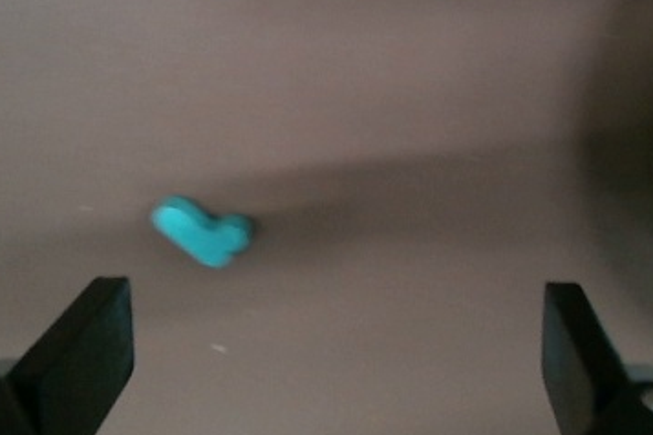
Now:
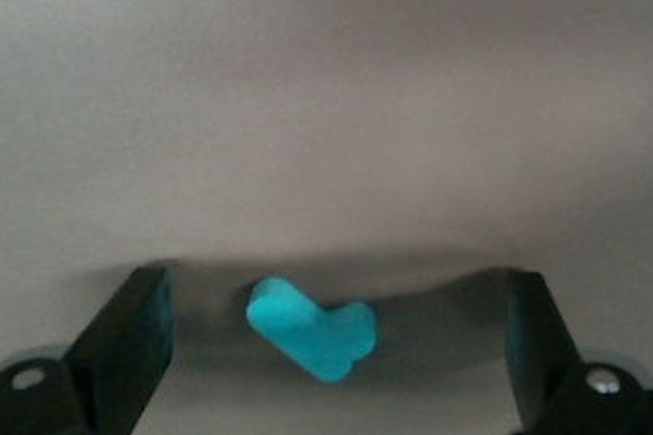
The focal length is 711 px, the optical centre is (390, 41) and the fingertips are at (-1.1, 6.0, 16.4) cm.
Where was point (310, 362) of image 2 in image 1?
[199, 253]
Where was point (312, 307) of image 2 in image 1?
[204, 218]
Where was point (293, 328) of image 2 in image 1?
[188, 231]
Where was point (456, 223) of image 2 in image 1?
[319, 156]
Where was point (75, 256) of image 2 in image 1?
[41, 178]
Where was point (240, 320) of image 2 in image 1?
[149, 226]
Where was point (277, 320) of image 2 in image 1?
[176, 227]
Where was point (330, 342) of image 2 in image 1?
[215, 241]
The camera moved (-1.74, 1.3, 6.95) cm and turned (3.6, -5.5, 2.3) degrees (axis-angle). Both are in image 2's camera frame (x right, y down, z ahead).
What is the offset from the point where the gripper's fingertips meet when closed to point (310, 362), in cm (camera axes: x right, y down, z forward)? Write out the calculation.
Match in image 1: (199, 253)
Lens distortion: small
With the camera's turn undone = (199, 253) rotated by (-3.6, 5.5, -2.3) degrees = (277, 304)
Shift in y = 304 − 362 = -58 px
Pixels from centre = 304 − 41 = 263 px
Depth = (focal length × move down − pixels from centre × move ahead) / shift = (711 × 1.3 − 263 × 6.95) / (-58) = (924.3 − 1827.85) / (-58) = -903.55 / (-58) = 15.6 cm
Right of the camera = (x − centre x) × depth / focal length = (310 − 390) × 15.6 / 711 = -1.8 cm
Down from the camera = (y − centre y) × depth / focal length = (362 − 41) × 15.6 / 711 = 7.0 cm
From the fingertips = (right, down, depth) − fingertips = (-1.8, 7.0, 15.6) − (-1.1, 6.0, 16.4) = (-0.7, 1.0, -0.8) cm
Between the fingers? maybe
